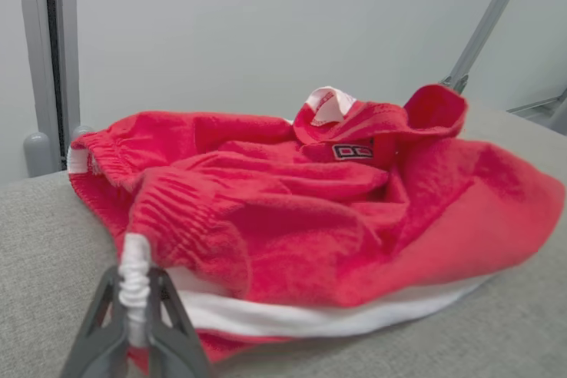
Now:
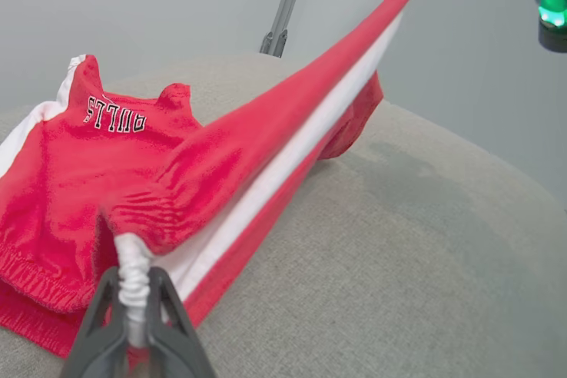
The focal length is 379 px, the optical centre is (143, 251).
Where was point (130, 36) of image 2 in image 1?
[298, 69]
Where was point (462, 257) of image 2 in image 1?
out of view
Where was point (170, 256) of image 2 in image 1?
moved
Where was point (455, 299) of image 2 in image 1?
out of view
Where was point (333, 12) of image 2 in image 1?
[524, 58]
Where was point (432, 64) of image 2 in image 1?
out of view
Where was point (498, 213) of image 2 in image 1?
out of view
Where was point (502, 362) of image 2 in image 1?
out of view
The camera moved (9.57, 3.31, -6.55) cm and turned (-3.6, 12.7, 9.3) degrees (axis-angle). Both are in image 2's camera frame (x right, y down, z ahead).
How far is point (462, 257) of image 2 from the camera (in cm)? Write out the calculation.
Match in image 1: out of view, so can't triangulate
Depth ~ 28.6 cm
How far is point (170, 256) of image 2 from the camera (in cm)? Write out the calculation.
Match in image 1: it moved, so can't triangulate
Depth ~ 11.5 cm
